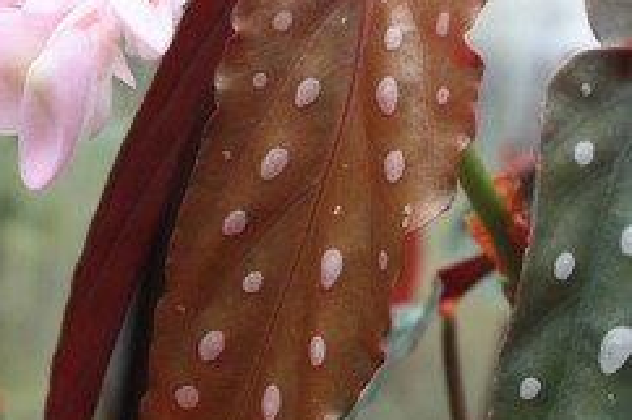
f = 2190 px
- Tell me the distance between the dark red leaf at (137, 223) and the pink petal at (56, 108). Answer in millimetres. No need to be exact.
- 35 mm or so.
